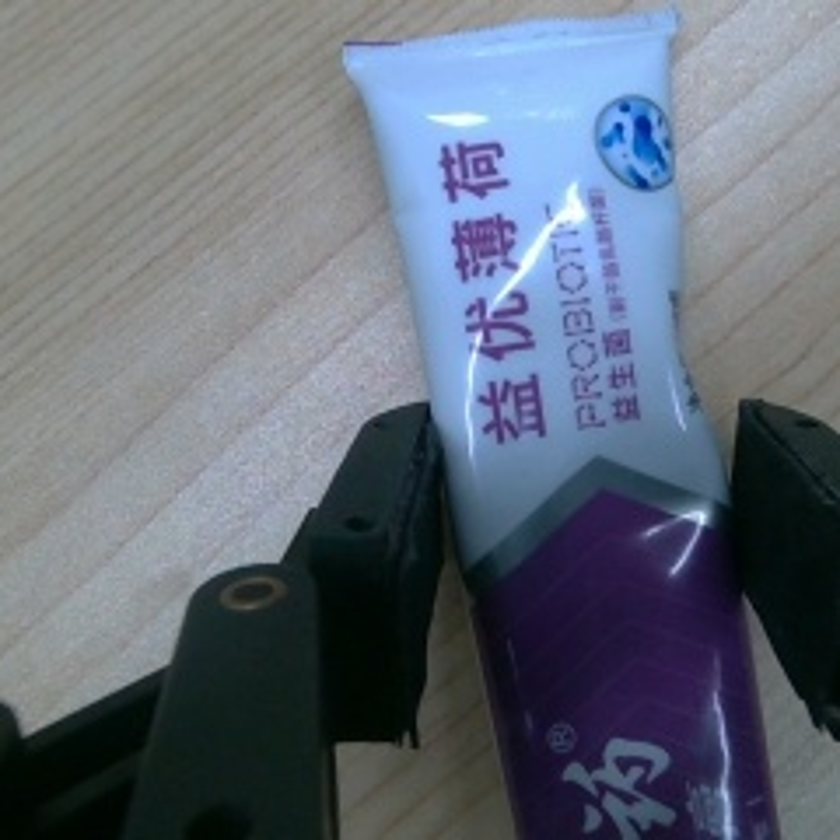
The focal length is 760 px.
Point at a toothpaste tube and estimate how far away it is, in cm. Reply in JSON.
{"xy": [579, 460], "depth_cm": 9.6}
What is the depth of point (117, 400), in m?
0.114
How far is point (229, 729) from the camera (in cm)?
5.2
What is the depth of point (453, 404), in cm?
8.6
